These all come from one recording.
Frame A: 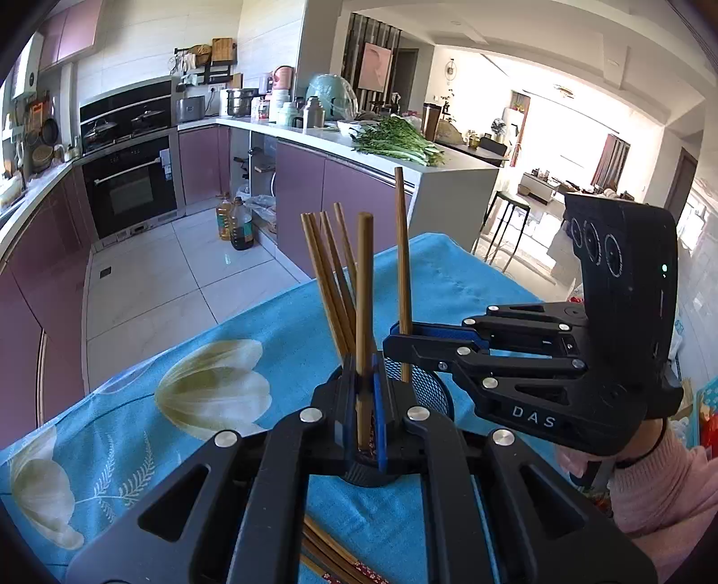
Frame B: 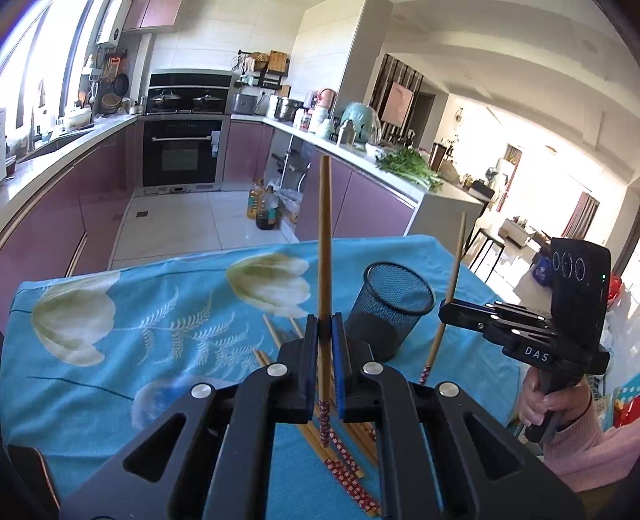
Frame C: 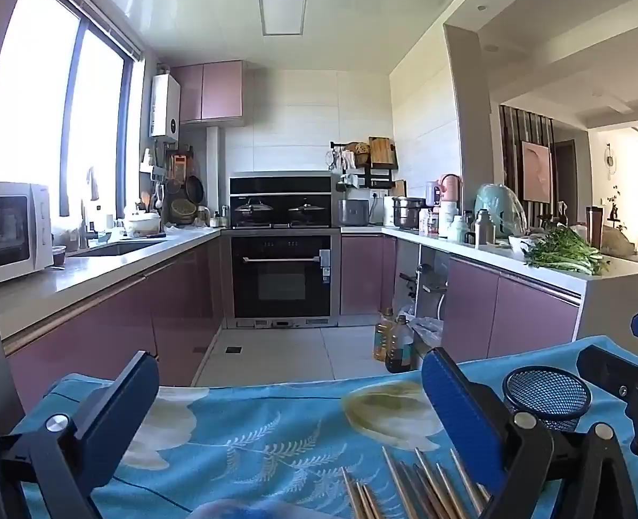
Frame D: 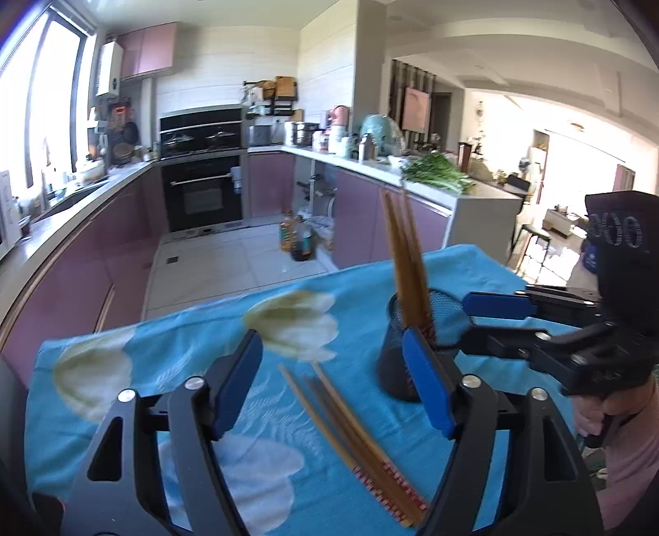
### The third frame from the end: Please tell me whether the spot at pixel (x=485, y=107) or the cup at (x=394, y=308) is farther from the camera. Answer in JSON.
{"answer": "spot at pixel (x=485, y=107)"}

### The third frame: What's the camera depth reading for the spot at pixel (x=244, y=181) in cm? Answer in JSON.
{"answer_cm": 272.9}

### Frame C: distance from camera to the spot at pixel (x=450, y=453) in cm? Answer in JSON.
{"answer_cm": 27.2}

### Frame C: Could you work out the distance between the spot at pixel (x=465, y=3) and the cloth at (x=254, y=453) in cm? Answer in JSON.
{"answer_cm": 222.1}

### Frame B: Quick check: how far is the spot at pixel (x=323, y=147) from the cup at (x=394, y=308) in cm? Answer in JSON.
{"answer_cm": 124.0}

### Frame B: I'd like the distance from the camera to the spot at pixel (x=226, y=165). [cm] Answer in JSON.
{"answer_cm": 213.9}

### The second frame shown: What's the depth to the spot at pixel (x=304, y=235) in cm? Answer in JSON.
{"answer_cm": 161.0}

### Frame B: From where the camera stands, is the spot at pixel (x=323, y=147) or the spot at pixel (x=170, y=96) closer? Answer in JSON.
{"answer": "spot at pixel (x=323, y=147)"}

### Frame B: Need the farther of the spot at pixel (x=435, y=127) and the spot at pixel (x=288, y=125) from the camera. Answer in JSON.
{"answer": "spot at pixel (x=435, y=127)"}

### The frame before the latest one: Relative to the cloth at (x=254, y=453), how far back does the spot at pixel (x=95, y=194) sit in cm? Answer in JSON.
{"answer_cm": 85.9}

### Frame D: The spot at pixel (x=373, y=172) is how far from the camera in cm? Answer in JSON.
{"answer_cm": 107.7}

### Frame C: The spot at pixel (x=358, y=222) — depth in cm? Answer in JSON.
{"answer_cm": 257.8}

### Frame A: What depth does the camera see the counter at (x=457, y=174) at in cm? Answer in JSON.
{"answer_cm": 78.2}

